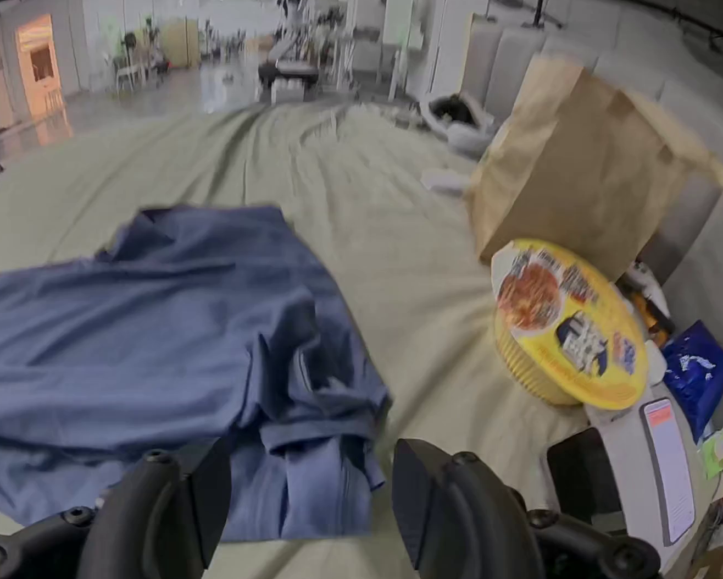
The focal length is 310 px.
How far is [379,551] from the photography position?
0.471ft

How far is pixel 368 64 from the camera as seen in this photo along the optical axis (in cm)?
402.2

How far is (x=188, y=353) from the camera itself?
0.203 meters

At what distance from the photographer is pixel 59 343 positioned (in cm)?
18.2

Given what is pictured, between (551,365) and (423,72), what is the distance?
12.184 feet

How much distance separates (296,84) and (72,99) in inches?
202.62

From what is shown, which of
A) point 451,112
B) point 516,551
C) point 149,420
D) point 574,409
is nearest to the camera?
point 516,551

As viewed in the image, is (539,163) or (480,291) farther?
(480,291)

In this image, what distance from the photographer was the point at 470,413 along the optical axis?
0.221 metres

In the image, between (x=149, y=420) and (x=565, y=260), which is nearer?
(x=149, y=420)

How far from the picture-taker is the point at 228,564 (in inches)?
4.71

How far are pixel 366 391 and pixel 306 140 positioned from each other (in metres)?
0.502

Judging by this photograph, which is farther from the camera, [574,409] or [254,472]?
[574,409]

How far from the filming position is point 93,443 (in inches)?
5.53

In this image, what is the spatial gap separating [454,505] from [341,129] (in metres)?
0.690

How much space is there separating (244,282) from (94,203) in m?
0.320

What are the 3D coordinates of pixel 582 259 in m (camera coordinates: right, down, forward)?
(0.254, -0.038, 0.306)

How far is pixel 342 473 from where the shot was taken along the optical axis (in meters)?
0.157

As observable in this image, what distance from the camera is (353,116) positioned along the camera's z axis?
0.724 m

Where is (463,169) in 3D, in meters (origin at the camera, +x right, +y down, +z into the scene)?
(0.197, -0.226, 0.552)

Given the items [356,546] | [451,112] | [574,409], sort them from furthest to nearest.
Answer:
[451,112], [574,409], [356,546]

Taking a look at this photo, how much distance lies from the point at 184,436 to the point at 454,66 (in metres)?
3.077

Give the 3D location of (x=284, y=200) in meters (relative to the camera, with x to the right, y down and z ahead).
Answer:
(-0.095, -0.115, 0.381)
